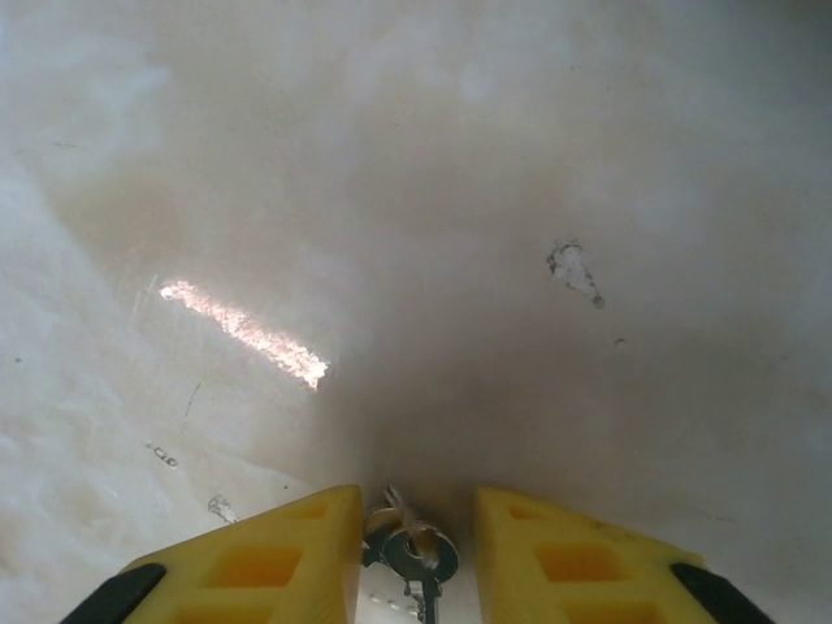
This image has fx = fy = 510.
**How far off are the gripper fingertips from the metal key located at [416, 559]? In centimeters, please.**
~0.9 cm

